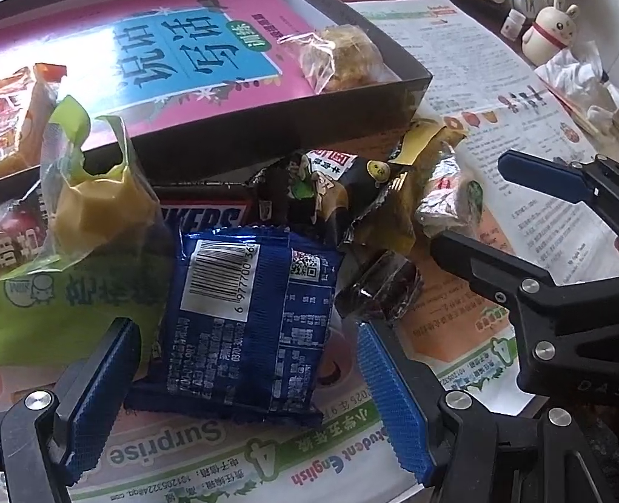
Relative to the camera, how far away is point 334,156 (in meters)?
0.153

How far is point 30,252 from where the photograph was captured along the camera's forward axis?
9.9 cm

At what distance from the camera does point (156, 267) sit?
122 mm

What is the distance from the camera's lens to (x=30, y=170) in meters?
0.106

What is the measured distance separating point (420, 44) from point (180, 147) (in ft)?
0.970

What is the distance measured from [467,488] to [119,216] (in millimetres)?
113

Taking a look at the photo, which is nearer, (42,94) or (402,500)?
(402,500)

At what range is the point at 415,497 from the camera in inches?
4.89

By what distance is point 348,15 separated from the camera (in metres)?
0.242

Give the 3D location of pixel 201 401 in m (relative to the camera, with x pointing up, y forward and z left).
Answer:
(-0.047, 0.107, 0.032)

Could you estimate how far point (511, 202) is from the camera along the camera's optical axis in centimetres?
22.6

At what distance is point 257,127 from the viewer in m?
0.161

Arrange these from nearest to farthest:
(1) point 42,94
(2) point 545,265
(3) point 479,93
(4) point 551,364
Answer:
(4) point 551,364 → (1) point 42,94 → (2) point 545,265 → (3) point 479,93

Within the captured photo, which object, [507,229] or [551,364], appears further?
[507,229]

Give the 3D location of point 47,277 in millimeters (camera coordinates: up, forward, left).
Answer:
(-10, 97, 81)

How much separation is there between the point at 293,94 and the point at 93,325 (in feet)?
0.547

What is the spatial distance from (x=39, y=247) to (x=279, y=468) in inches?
4.44

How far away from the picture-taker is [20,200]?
100mm

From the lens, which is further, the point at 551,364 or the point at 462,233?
the point at 462,233

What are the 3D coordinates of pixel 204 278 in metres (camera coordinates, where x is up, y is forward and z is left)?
(-0.009, 0.113, 0.032)

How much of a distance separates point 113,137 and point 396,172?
117mm

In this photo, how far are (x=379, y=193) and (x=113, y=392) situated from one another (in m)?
0.119

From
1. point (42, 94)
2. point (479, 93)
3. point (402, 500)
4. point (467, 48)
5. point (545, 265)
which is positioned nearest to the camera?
point (402, 500)
